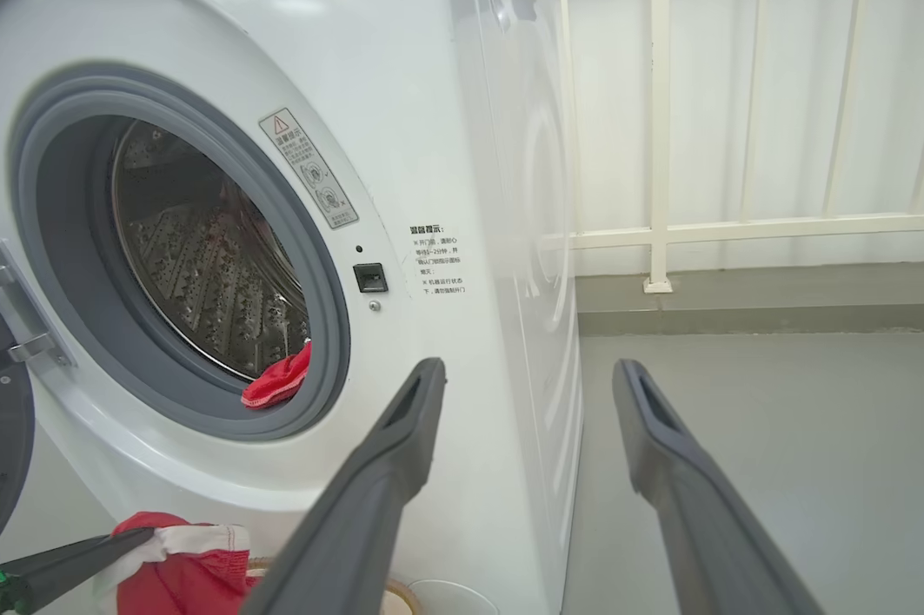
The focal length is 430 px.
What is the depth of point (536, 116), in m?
0.372
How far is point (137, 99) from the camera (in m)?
0.277
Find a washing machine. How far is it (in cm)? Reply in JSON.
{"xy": [266, 177], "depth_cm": 28.5}
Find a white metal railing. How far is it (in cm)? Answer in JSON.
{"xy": [868, 221], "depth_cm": 93.5}
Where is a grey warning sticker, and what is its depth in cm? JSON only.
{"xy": [282, 127], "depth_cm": 26.8}
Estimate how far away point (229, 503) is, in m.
0.439
